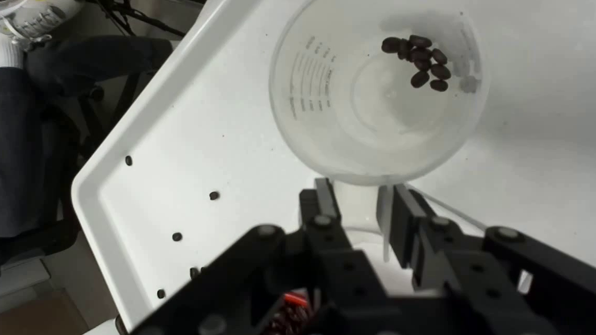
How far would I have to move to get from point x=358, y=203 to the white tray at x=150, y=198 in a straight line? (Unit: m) 0.305 meters
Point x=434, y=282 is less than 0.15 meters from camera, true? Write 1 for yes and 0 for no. 1
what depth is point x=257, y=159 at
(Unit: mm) 323 millimeters
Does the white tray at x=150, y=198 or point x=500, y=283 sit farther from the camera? The white tray at x=150, y=198
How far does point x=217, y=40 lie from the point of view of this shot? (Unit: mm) 315 millimeters
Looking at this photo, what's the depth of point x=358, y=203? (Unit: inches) 6.7 inches
